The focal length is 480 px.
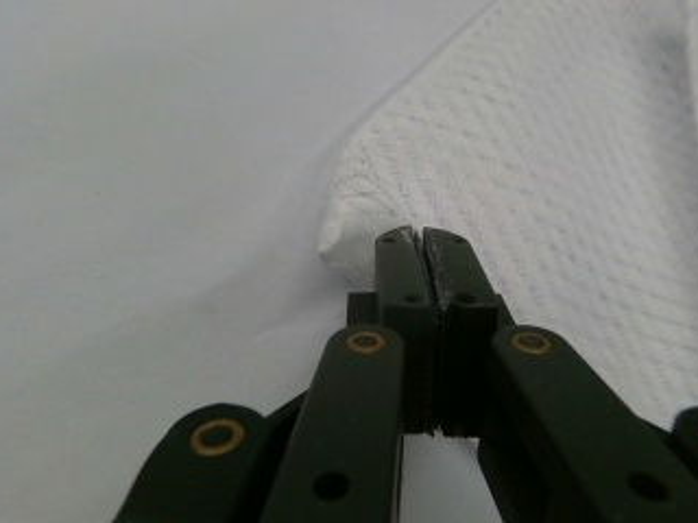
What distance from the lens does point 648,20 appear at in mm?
151

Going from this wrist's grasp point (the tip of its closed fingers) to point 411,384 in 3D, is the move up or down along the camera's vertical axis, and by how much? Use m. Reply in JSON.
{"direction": "down", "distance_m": 0.019}

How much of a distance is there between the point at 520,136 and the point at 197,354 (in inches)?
3.81

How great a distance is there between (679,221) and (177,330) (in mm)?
140

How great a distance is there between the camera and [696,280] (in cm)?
11.8

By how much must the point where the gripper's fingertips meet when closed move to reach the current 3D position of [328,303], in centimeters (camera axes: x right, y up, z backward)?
(-2.0, -0.8, -0.2)

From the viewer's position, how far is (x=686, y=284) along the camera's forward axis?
11.6 centimetres

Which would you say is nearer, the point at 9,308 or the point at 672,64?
the point at 9,308

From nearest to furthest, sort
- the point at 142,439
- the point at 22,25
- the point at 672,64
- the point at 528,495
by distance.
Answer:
1. the point at 528,495
2. the point at 142,439
3. the point at 22,25
4. the point at 672,64

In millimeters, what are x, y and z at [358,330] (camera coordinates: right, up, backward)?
(2, -11, -75)

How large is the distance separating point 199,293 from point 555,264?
0.085 metres

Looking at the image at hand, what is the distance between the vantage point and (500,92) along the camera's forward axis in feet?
0.442

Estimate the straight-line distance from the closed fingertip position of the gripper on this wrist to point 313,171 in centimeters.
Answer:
3.7

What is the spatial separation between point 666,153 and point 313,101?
0.352 ft

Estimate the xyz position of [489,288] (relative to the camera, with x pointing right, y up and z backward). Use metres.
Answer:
(0.024, -0.005, -0.081)

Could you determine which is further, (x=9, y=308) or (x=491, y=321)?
(x=9, y=308)

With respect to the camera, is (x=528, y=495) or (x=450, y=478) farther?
(x=450, y=478)

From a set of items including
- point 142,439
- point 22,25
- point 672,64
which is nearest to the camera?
point 142,439

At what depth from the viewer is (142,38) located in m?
0.129

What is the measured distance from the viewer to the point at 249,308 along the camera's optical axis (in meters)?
0.111

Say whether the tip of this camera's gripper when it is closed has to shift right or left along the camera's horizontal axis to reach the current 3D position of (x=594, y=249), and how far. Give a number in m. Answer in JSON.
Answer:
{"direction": "right", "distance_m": 0.047}

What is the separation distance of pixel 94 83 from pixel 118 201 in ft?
0.111

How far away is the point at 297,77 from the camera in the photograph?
130 mm

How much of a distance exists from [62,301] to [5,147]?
42 millimetres

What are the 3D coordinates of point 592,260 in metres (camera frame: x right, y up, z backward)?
(0.061, 0.000, -0.115)

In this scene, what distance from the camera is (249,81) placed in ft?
0.422

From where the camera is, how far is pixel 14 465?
97mm
